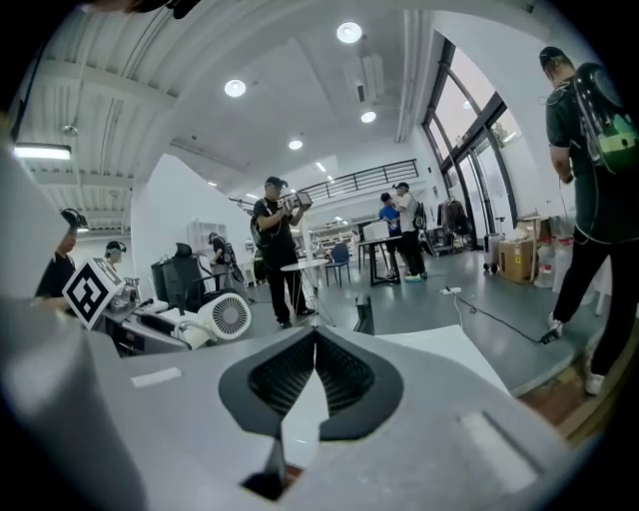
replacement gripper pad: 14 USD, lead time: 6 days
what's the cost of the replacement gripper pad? 14 USD
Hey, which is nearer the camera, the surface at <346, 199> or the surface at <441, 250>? surface at <441, 250>
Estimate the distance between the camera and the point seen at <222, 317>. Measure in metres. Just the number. 0.20
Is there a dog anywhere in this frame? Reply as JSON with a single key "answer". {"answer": "no"}
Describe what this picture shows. A fisheye view past a dark two-jawed gripper into a bright, high-ceilinged workspace where several people in caps stand around tables and equipment.
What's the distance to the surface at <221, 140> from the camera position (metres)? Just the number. 4.26
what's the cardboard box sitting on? the floor
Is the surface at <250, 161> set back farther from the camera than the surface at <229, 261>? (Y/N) Y
